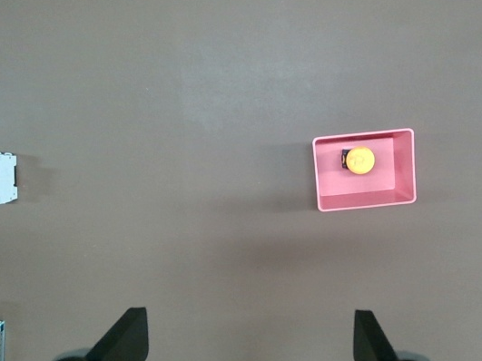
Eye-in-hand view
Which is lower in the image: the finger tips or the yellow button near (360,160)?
the finger tips
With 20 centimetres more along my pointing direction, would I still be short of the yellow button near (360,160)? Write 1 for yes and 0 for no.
1
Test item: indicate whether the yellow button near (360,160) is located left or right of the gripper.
right
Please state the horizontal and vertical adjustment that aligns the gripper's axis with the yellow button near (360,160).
right by 13.0 centimetres, up by 6.5 centimetres
